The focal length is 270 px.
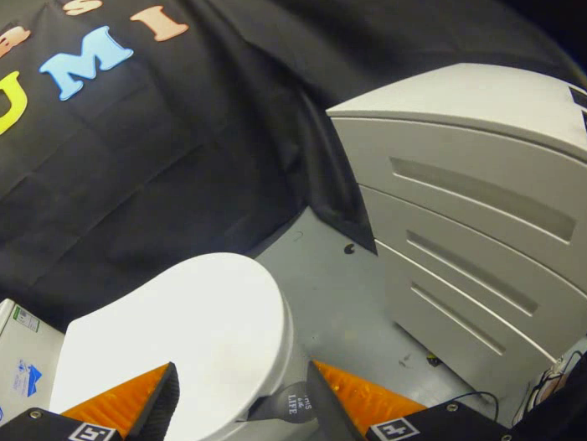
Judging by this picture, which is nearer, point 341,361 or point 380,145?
point 380,145

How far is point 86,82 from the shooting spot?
74.3 cm

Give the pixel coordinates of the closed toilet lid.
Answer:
[197,335]

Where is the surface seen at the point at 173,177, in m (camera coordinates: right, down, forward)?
(-0.489, -0.220, 1.060)

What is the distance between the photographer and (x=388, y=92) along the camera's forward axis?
1.136 ft

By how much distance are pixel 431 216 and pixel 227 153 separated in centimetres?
101.4

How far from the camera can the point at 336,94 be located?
0.943 meters

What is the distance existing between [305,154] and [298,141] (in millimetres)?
82

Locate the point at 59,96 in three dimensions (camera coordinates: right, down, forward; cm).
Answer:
(-88.2, -63.4, 69.3)

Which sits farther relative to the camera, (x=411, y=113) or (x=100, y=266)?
(x=100, y=266)

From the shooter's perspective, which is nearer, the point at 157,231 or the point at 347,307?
the point at 347,307

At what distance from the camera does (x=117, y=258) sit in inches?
39.01

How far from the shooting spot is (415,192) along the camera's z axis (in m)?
0.330

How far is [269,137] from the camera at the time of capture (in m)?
1.274

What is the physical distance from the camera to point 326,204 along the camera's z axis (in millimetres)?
1341

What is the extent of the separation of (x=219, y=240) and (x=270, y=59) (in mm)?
992

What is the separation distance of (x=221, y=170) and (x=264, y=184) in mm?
234

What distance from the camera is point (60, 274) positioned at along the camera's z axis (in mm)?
833
